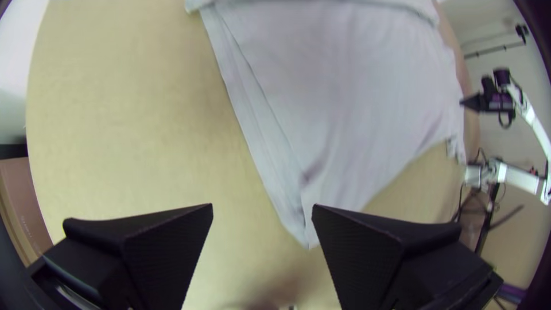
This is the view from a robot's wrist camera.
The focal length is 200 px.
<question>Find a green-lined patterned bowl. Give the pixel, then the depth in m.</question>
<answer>I don't see a green-lined patterned bowl.</answer>
